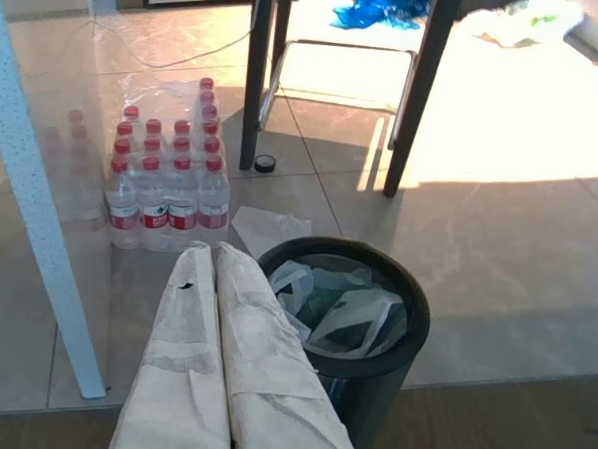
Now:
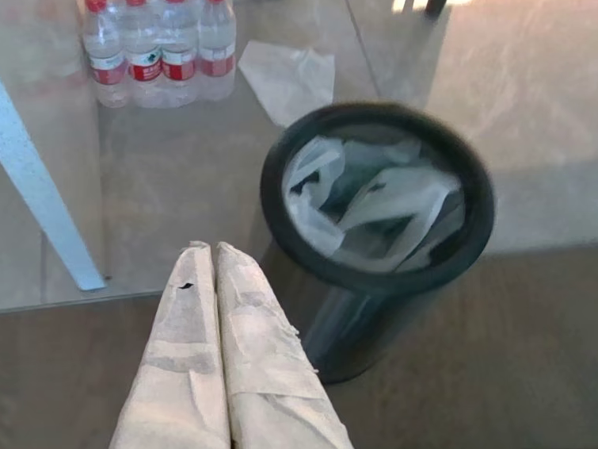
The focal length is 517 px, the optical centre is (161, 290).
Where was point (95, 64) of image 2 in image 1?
[113, 212]
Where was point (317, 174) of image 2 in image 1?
[290, 287]
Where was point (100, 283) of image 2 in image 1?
[101, 392]
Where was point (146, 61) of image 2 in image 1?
[155, 212]
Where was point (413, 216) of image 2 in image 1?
[369, 324]
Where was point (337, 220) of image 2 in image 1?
[311, 330]
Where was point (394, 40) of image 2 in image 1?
[359, 212]
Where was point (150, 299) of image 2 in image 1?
hidden
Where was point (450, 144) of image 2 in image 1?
[393, 270]
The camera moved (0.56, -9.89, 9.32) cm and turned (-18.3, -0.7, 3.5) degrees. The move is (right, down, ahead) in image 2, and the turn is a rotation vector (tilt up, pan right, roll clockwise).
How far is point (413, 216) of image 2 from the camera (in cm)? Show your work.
In image 1: (369, 324)
Lens distortion: small
Without the rotation = (369, 324) rotated by (18.3, 0.7, -3.5) degrees = (380, 142)
Disparity in y = 142 - 216 = -74 px
Pixels from centre = 142 - 290 = -148 px
Depth = (focal length * move down - pixels from centre * move ahead) / disparity = (517 * (-9.89) - (-148) * 9.32) / (-74) = (-5113.13 - (-1379.36)) / (-74) = -3733.77 / (-74) = 50.5 cm
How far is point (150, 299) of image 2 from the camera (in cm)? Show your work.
In image 1: hidden, so can't triangulate
Depth by eye: about 82.9 cm
